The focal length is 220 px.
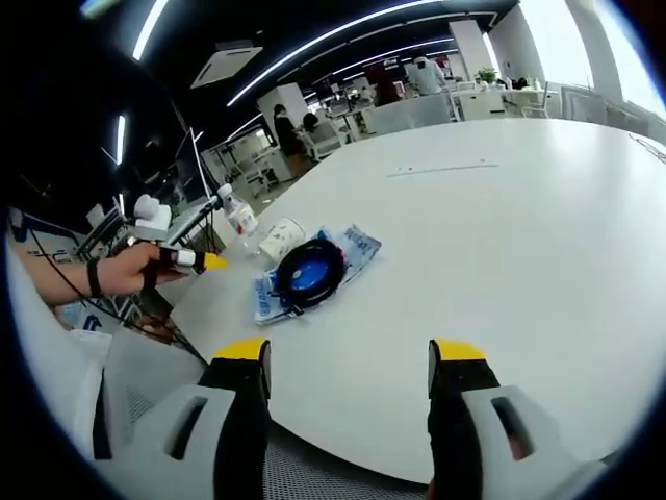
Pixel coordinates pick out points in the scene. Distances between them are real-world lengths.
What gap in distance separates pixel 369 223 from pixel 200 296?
44.1 cm

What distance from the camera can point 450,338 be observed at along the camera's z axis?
18.6 centimetres

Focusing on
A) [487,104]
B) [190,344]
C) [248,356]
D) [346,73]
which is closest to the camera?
[248,356]

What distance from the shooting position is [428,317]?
216mm

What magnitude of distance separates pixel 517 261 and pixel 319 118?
3091mm

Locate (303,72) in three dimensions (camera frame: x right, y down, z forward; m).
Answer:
(-0.966, -4.134, 4.054)

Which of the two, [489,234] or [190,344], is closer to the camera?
[489,234]

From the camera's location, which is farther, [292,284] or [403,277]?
[292,284]

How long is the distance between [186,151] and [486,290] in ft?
2.823

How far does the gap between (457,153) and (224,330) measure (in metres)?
0.709

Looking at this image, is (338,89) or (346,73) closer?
(338,89)

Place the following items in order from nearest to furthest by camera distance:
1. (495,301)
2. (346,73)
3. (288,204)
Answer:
(495,301)
(288,204)
(346,73)

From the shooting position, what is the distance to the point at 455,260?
26.0cm

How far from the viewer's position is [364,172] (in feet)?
2.185

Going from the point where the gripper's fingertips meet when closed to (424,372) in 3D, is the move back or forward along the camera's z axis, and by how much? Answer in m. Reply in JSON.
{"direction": "forward", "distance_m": 0.042}

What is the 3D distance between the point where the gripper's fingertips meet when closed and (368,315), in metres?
0.128

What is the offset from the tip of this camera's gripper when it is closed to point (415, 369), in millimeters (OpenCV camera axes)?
(57, 64, 49)

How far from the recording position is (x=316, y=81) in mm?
3081

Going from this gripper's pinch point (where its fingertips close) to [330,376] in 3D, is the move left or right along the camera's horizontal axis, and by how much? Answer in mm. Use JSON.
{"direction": "left", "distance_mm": 25}

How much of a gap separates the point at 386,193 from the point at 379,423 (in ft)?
1.460

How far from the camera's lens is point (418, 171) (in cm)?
52.2

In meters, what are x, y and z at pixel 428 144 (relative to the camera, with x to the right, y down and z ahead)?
(0.304, -0.356, 0.689)

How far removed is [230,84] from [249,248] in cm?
497.1

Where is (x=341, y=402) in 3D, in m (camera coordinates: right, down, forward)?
(-0.002, 0.155, 0.174)

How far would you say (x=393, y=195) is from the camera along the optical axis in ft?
1.534

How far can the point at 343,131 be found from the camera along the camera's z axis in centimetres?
312.2

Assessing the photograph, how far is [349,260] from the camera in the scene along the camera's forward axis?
32.9 cm
